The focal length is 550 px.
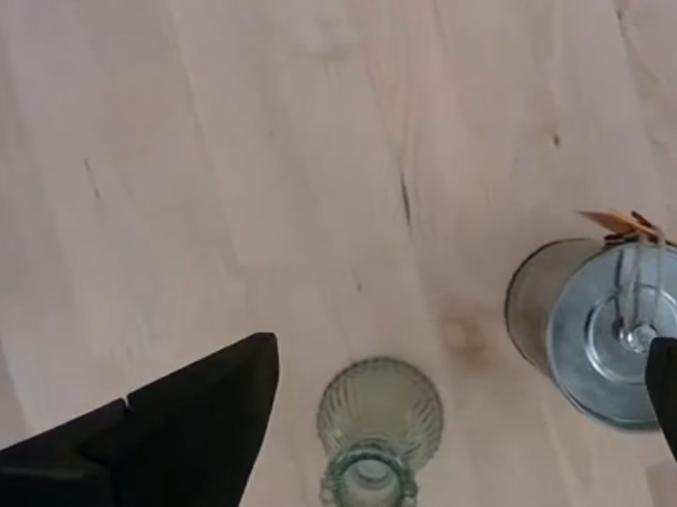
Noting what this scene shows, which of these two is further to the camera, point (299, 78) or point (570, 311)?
point (299, 78)

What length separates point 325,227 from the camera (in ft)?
0.995

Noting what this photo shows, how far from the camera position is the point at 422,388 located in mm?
291

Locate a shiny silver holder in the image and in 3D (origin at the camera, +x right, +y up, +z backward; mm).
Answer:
(632,329), at (115, -30, -199)

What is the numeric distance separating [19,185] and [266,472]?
210mm

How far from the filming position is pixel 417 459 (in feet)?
0.945

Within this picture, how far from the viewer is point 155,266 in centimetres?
31.5

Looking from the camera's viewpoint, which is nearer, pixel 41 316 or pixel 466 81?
pixel 466 81

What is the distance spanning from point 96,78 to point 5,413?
0.636 feet

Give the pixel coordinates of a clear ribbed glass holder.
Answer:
(375, 445)

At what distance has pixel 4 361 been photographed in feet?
1.072

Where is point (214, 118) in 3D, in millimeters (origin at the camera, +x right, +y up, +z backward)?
(-67, 74, -311)

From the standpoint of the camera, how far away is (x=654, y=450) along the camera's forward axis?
0.918ft

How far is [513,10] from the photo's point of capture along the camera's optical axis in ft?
0.949

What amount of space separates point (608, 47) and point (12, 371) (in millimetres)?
377

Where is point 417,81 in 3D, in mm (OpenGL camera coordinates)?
(44, 94, -296)

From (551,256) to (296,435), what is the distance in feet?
0.558

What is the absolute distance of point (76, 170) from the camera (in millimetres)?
321

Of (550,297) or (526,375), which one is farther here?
(526,375)
